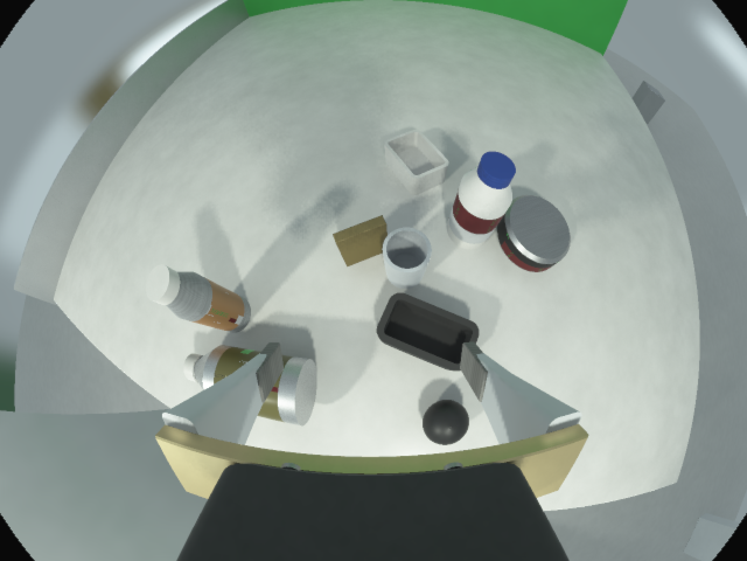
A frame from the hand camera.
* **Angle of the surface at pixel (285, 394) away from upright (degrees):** 90
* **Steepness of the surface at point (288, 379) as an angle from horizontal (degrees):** 24
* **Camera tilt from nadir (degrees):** 18
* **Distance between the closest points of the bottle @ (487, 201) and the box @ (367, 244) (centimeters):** 7.0
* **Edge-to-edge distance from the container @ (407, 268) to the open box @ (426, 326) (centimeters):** 1.1
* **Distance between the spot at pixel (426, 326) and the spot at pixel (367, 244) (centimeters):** 9.8
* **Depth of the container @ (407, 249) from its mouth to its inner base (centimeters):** 5.1
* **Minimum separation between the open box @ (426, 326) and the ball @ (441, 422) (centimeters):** 2.7
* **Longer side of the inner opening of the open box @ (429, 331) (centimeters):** 7.5
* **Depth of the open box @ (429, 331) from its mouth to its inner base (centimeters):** 2.5
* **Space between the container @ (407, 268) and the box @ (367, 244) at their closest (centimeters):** 0.7
